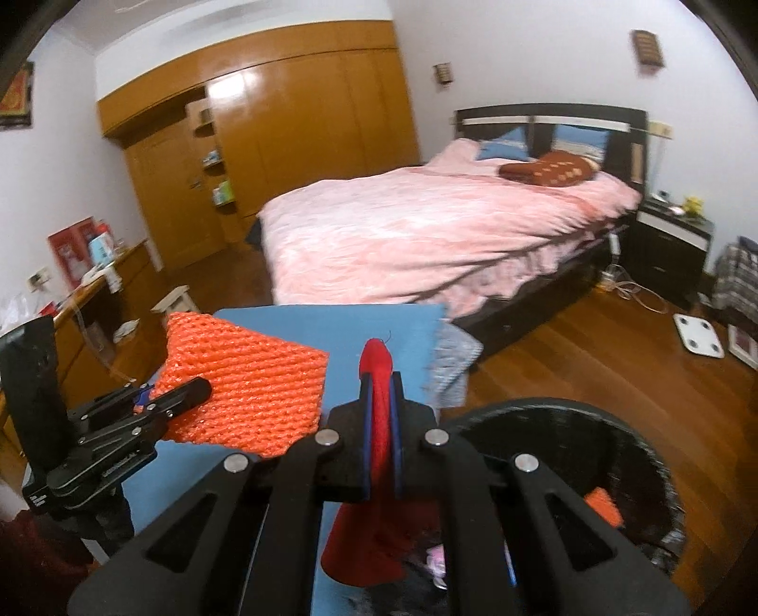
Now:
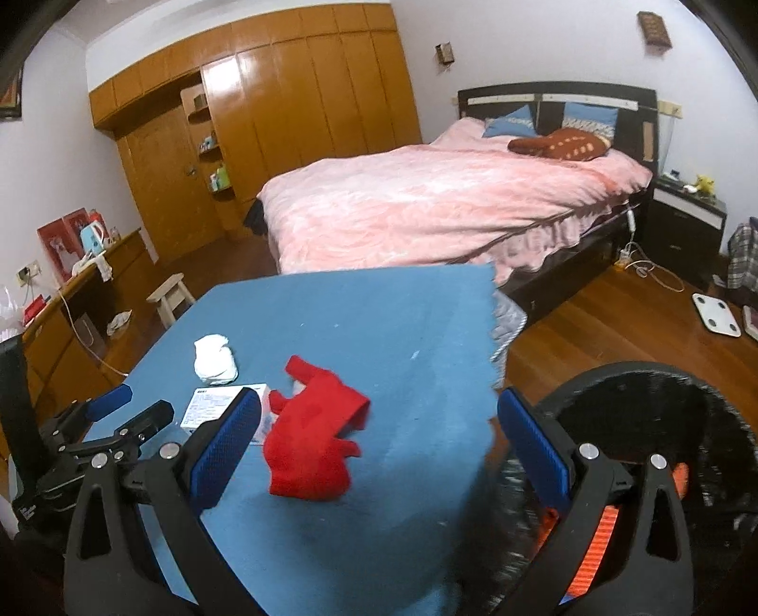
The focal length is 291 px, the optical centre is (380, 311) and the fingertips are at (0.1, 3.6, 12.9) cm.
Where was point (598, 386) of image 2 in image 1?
[499, 417]
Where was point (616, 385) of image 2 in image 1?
[518, 417]
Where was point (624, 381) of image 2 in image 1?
[527, 414]
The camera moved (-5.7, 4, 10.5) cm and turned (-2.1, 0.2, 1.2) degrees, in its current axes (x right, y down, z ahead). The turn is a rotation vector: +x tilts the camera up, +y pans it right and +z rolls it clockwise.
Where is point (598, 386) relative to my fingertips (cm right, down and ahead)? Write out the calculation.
Same point in image 1: (499, 417)
Lens distortion: too large to triangulate
Depth ≈ 20.0 cm
Right of the camera ≈ 19.5 cm
Down from the camera ≈ 6.8 cm
From the fingertips = (right, down, depth) - fingertips = (19.5, 6.8, 20.0) - (0.1, 3.6, 12.9) = (19.4, 3.2, 7.1) cm
Between the fingers? no
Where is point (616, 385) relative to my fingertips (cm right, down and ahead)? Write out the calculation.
Same point in image 1: (518, 417)
Lens distortion: too large to triangulate
Depth ≈ 20.0 cm
Right of the camera ≈ 22.3 cm
Down from the camera ≈ 7.0 cm
From the fingertips = (right, down, depth) - fingertips = (22.3, 7.0, 20.0) - (0.1, 3.6, 12.9) = (22.2, 3.4, 7.1) cm
Between the fingers? no
